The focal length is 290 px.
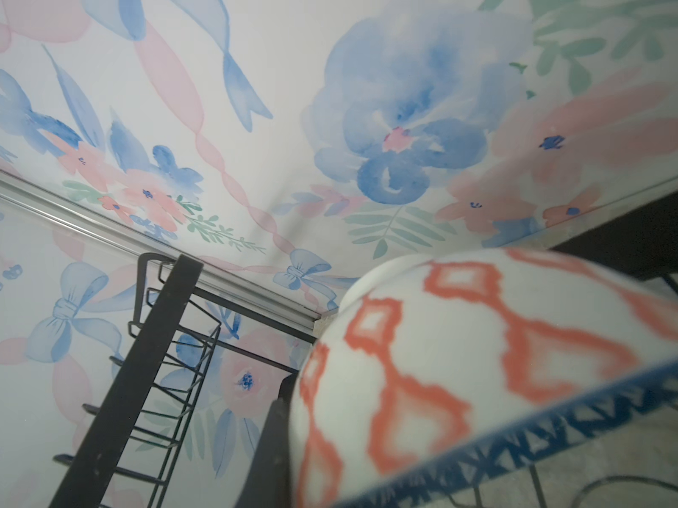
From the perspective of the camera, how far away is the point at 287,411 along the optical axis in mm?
85

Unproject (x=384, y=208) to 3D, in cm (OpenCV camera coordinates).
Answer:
(4.3, -4.3, 30.0)

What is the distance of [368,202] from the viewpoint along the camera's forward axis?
29.6cm

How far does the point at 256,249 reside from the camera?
41.5 centimetres

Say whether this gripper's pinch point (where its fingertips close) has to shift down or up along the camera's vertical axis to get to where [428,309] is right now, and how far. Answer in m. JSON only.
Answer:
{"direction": "up", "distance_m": 0.040}

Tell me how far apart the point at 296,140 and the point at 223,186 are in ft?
0.382

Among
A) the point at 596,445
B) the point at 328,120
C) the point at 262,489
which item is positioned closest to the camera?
the point at 262,489

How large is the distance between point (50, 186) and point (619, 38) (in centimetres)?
60.8

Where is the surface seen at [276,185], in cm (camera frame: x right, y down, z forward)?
(-6.9, -6.9, 29.9)

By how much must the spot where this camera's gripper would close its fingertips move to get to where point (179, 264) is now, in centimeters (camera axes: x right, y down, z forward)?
(-9.4, -4.4, 8.8)

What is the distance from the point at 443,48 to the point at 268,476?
0.215m

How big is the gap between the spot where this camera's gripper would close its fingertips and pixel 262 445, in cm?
2.3

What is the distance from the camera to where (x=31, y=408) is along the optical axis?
315mm

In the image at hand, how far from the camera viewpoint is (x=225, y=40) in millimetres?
191

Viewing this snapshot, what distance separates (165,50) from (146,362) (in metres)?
0.213

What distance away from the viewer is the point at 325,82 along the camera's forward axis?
0.676 feet

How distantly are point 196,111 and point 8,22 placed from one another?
16.0 cm

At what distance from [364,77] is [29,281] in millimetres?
522

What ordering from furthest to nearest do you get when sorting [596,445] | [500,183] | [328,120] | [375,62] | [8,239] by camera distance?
[8,239]
[500,183]
[328,120]
[375,62]
[596,445]

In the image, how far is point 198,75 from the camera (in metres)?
0.212

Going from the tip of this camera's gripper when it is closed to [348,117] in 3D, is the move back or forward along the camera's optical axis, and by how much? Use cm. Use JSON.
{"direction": "forward", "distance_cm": 13.2}

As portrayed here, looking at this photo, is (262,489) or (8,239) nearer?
(262,489)

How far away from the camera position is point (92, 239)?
0.411 m

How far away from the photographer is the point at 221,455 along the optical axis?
1.412 feet

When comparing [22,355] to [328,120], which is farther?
[22,355]

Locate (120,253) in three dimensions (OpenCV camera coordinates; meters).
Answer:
(-0.374, -0.001, 0.434)

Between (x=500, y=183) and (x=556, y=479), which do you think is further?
(x=500, y=183)
